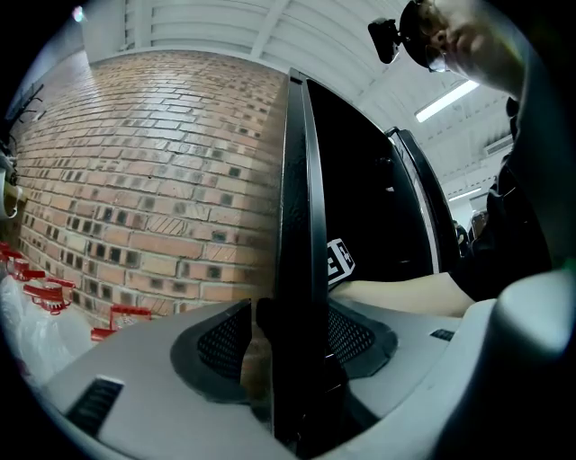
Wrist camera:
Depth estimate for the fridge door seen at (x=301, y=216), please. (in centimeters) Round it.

about 10 cm

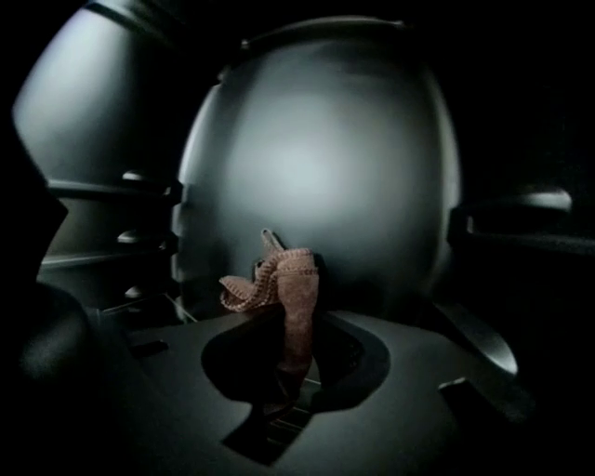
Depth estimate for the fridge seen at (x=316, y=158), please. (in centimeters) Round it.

about 11 cm

